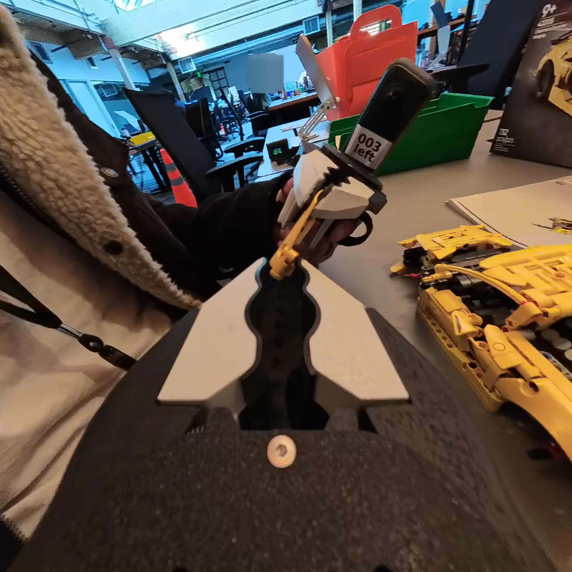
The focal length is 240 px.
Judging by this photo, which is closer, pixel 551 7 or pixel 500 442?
pixel 500 442

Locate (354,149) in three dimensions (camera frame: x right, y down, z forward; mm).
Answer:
(71, -142, 250)

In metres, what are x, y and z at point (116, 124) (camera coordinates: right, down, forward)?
(-3.506, -3.334, 4.951)

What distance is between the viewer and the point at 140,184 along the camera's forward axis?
168.81 inches

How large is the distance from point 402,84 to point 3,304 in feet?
1.08

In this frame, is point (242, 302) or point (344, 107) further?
point (344, 107)

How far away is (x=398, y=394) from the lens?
0.211 feet

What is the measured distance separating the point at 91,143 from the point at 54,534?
0.30 m

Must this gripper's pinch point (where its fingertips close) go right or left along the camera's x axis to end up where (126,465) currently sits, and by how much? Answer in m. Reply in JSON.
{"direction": "left", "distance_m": 0.033}

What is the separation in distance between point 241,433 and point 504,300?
23.3 centimetres

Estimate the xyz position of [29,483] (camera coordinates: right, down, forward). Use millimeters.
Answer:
(-149, 115, 140)

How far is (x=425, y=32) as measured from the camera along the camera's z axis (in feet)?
9.36

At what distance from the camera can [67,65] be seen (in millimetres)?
4751

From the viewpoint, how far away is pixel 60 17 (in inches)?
157.15

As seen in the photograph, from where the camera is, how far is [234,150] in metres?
1.35

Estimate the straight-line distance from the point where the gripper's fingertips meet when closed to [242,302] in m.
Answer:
0.06

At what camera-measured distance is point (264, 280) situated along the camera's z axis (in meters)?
0.12

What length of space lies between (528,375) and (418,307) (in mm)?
104

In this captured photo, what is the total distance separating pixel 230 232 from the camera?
1.034 feet

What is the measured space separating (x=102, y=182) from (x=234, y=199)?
0.15 m

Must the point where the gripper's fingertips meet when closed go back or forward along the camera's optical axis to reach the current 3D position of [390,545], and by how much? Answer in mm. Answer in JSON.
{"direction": "back", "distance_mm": 114}

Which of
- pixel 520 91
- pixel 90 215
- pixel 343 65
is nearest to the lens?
pixel 90 215

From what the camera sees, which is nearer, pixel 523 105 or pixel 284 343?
pixel 284 343

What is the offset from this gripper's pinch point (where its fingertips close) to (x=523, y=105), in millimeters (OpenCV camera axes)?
(421, -304, 272)

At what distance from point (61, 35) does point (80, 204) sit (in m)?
7.70

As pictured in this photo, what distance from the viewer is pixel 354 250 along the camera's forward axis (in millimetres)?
349

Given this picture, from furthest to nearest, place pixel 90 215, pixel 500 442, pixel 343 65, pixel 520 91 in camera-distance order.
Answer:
pixel 343 65 → pixel 520 91 → pixel 90 215 → pixel 500 442
